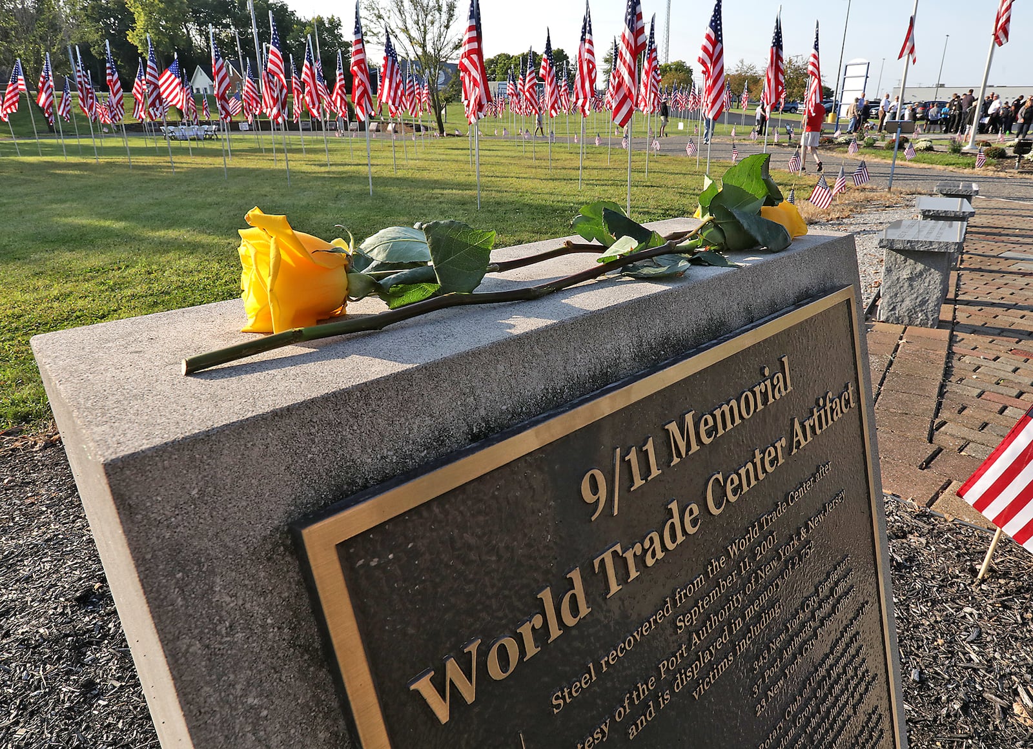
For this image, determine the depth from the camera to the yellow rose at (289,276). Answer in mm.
471 mm
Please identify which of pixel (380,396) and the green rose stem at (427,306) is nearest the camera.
Pixel (380,396)
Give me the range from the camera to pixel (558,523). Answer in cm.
49.3 cm
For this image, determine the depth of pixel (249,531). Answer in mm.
389 mm
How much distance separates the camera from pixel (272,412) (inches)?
15.4 in
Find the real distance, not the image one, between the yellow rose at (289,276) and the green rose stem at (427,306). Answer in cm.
8.4 cm
